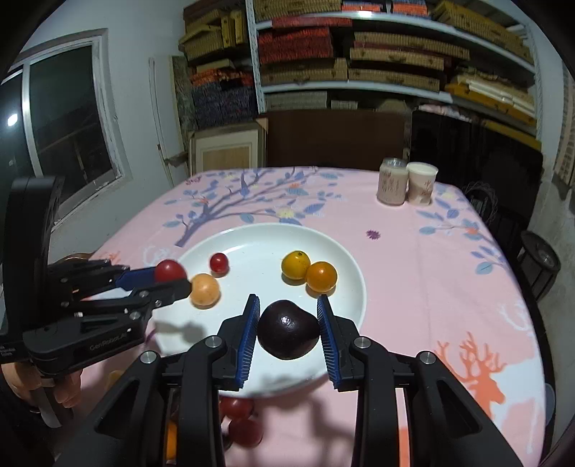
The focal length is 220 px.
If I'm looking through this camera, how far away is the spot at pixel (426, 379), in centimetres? about 5.0 cm
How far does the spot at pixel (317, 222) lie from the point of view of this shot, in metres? about 0.408 m
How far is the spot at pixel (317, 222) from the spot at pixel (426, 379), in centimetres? about 36.8 cm
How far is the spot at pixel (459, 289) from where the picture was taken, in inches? about 9.5 in
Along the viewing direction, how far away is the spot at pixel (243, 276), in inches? about 12.0 in
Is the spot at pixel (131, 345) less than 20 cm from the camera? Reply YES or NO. YES
